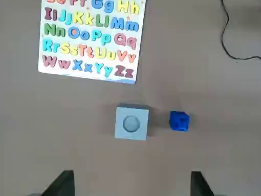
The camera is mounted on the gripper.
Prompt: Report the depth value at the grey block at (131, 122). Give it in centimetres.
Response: Approximately 57 centimetres.

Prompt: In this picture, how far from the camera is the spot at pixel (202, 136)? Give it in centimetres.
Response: Approximately 63 centimetres.

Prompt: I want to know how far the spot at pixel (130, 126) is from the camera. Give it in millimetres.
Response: Approximately 569 millimetres.

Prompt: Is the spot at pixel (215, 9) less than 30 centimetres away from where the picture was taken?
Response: No.

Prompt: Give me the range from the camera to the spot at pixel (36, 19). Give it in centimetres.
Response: Approximately 62 centimetres.

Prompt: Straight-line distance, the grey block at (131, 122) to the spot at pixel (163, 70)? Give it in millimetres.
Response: Approximately 188 millimetres.

